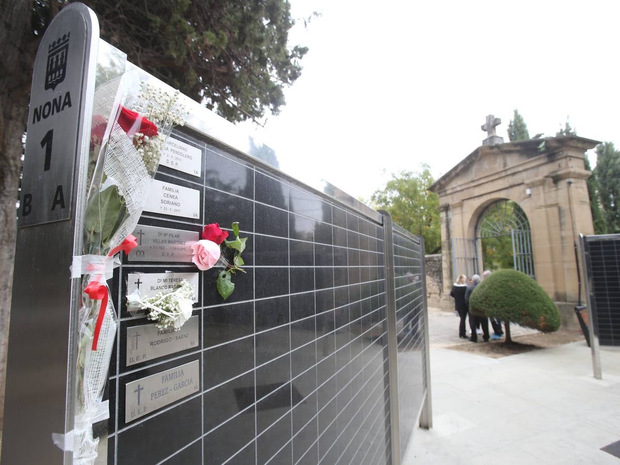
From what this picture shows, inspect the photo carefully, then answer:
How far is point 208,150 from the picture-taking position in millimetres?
1017

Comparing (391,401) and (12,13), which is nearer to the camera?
(391,401)

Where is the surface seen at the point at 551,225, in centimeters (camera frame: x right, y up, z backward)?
(667, 20, -922)

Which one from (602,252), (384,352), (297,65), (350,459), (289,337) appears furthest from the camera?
(297,65)

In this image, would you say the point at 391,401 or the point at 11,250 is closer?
the point at 391,401

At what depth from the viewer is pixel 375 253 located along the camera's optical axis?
252 cm

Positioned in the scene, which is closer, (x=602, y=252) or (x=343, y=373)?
(x=343, y=373)

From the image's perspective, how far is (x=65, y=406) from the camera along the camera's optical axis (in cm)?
62

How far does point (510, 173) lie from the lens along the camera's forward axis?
34.4ft

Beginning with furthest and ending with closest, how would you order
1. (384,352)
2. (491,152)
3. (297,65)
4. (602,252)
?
(491,152) → (297,65) → (602,252) → (384,352)

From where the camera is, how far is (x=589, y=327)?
488 cm

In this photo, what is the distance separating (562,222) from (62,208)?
436 inches

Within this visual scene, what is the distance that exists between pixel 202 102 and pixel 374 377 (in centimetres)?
459

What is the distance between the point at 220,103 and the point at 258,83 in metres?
0.65

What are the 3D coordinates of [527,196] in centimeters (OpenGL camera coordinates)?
(646, 106, -995)

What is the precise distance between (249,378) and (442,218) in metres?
13.4

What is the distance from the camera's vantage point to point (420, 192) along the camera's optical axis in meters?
23.3

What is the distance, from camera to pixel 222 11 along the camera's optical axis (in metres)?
4.37

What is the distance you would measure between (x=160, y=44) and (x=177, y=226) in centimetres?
424

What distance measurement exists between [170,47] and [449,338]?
26.2 feet

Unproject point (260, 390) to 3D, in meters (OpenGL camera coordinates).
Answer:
(-0.16, -0.53, -1.15)

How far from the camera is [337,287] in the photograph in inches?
71.1

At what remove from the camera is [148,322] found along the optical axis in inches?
31.7
